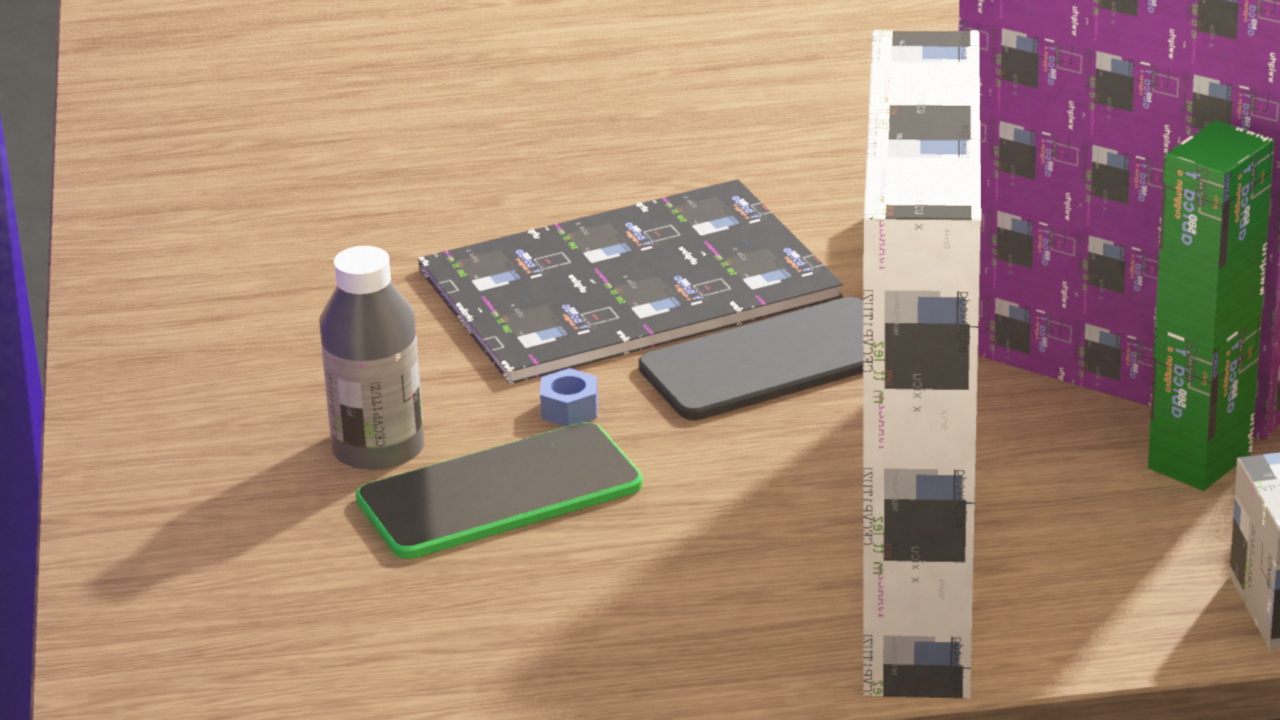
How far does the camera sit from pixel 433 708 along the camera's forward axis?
5.666ft

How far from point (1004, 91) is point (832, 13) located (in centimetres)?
50.9

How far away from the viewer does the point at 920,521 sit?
1663mm

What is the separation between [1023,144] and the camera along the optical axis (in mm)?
1906

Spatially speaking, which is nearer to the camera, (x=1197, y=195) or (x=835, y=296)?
(x=1197, y=195)

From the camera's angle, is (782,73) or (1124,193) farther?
(782,73)

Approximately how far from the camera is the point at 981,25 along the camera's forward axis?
188.4 centimetres

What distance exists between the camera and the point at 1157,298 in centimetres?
183.1

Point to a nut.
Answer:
(568, 397)

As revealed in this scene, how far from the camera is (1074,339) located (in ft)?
6.40

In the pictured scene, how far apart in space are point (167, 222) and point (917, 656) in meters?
0.68

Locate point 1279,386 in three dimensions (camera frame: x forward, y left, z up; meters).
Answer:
(1.905, -0.360, -0.015)

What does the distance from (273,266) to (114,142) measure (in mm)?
211

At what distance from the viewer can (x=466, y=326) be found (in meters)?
2.04

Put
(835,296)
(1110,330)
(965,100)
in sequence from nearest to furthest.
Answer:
(965,100) < (1110,330) < (835,296)

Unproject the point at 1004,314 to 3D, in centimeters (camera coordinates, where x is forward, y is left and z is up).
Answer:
(197.1, -21.2, 2.6)

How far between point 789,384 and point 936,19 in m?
0.50

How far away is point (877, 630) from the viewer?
1.70 metres
